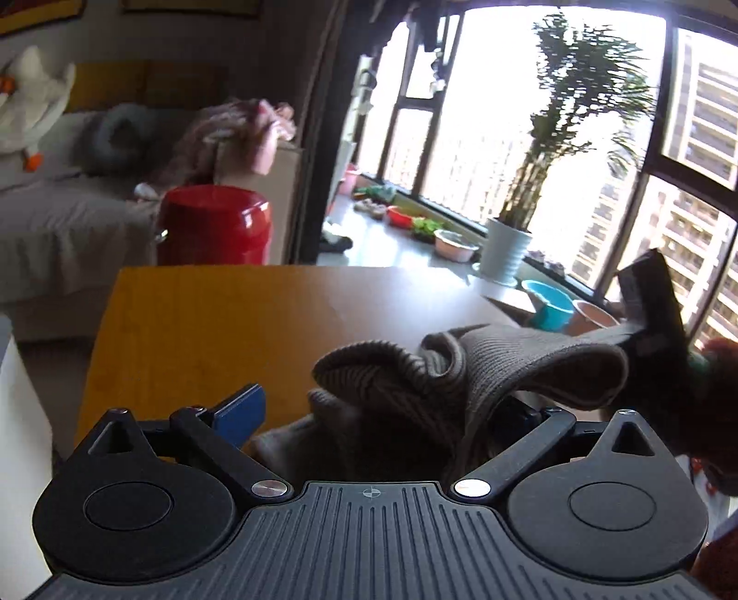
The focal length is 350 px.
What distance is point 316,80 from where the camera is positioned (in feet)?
3.18

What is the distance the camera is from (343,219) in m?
2.69

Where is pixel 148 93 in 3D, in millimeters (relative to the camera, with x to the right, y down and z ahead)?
(-965, -924, 1069)

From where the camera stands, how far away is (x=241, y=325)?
32.3 cm

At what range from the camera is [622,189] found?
158.0 cm

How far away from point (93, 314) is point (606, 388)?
1127 millimetres

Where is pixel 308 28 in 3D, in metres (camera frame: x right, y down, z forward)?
(-0.210, -0.953, 0.897)

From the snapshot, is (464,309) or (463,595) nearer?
(463,595)

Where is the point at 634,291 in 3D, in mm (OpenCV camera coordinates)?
(219, -11, 224)

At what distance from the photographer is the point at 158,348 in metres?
0.26

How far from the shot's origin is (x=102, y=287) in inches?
29.71

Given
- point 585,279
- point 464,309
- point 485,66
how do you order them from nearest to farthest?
point 464,309 < point 585,279 < point 485,66

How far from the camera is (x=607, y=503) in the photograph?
0.05 meters

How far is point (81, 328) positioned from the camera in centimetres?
77.8

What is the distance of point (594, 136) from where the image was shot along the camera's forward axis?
5.190 ft

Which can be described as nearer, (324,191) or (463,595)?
(463,595)

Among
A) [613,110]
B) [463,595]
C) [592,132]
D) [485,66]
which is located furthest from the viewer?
[485,66]

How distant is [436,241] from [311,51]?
1727 millimetres

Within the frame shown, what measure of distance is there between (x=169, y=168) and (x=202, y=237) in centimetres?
48.5

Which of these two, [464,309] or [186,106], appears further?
[186,106]

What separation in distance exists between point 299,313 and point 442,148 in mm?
2977

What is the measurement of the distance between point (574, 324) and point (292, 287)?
1.60 metres

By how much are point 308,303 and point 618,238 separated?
6.715 feet
